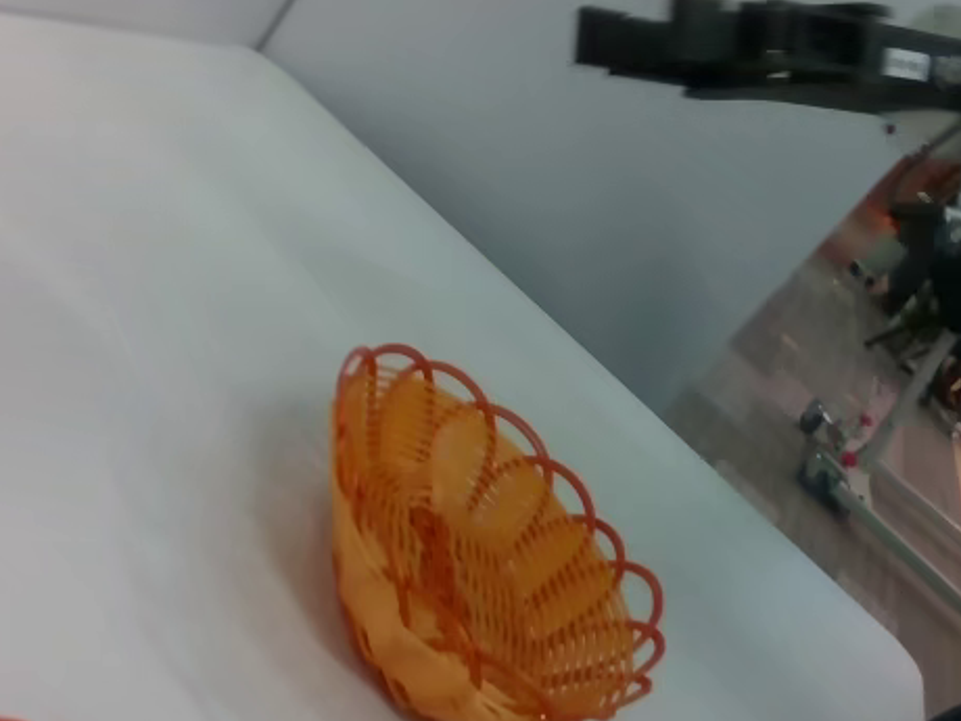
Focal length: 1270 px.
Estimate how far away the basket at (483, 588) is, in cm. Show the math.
Actual span ~ 12.9 cm
Edges: (336, 397), (588, 720)
Apparent span = sqrt((588 - 336)**2 + (720 - 397)**2) = 410 px
Distance = focal length * actual span / apparent span = 1270 * 12.9 / 410 = 40.0 cm
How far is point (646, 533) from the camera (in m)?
0.630
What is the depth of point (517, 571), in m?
0.449
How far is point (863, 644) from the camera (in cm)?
72.4
